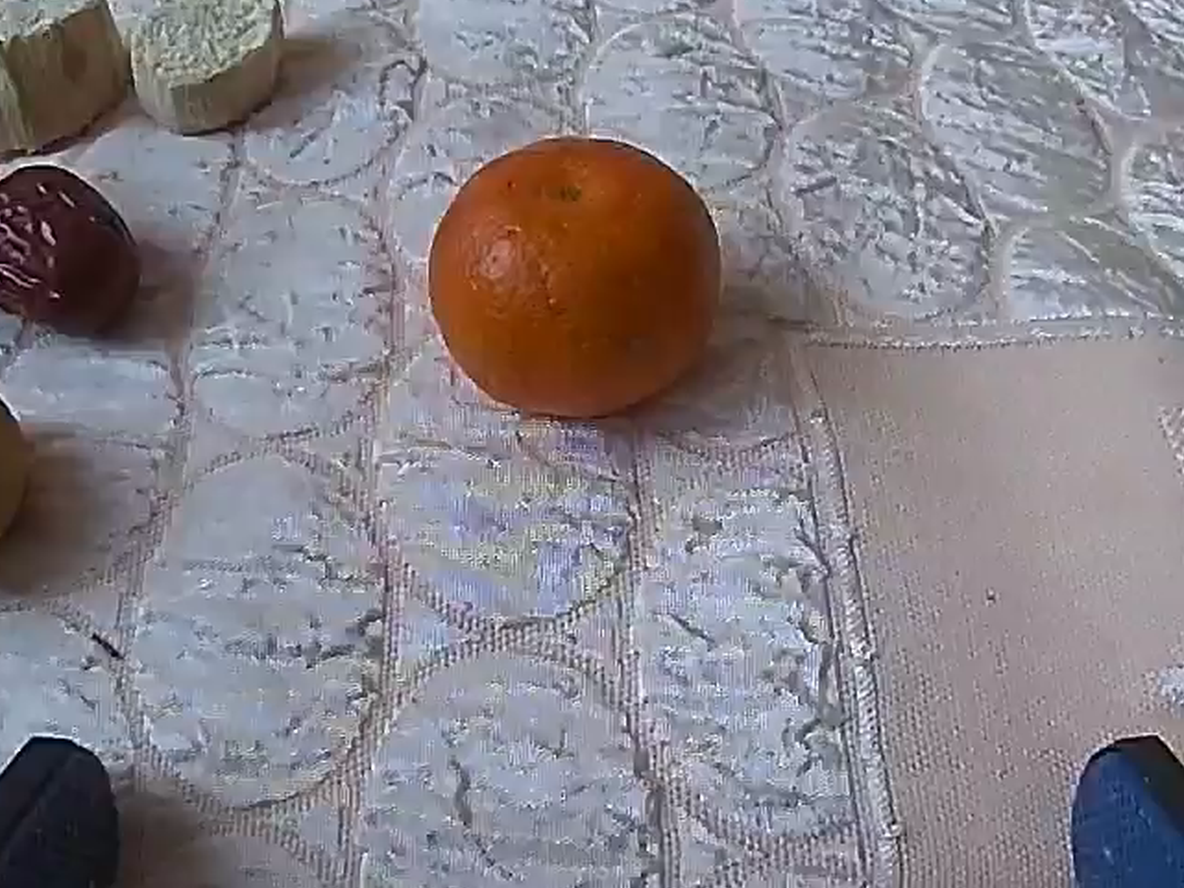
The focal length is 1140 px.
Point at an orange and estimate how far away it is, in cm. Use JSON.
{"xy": [571, 261], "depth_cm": 12.2}
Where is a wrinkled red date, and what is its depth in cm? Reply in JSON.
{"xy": [48, 244], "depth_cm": 14.0}
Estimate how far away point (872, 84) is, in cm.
17.9
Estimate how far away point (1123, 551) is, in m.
0.13
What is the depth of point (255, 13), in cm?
17.1
